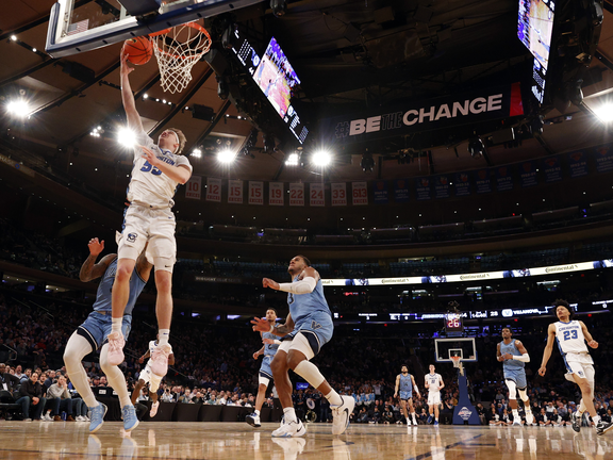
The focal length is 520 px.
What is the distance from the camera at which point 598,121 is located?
70.4 ft

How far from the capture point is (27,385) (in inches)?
425

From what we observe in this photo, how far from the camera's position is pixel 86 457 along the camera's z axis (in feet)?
9.04

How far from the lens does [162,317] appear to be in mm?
4659

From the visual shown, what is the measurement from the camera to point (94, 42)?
17.8 ft

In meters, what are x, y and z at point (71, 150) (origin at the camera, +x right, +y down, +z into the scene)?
(-10.31, -3.49, 23.00)

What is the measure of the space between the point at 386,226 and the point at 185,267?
476 inches

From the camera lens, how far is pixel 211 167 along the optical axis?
2614cm

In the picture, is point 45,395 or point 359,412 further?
point 359,412

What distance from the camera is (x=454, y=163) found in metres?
26.3

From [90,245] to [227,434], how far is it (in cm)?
250

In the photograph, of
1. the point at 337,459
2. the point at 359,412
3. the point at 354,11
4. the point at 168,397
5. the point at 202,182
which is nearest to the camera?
the point at 337,459

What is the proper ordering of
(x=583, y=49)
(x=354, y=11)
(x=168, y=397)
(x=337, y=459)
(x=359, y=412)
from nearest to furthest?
(x=337, y=459), (x=583, y=49), (x=354, y=11), (x=168, y=397), (x=359, y=412)

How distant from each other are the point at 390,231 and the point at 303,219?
5169 millimetres

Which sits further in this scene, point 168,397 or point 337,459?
point 168,397

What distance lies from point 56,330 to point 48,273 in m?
3.06

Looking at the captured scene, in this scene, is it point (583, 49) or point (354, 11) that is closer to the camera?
point (583, 49)

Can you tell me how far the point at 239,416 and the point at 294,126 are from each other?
10.7 metres

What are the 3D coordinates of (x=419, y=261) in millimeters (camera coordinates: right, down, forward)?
(6655, 1841, 30171)

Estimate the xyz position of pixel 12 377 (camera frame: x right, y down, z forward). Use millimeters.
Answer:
(-6379, 3198, 11382)

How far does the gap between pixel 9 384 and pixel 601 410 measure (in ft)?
56.0

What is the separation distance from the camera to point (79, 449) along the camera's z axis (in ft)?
10.4

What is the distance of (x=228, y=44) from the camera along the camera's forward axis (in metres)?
9.03
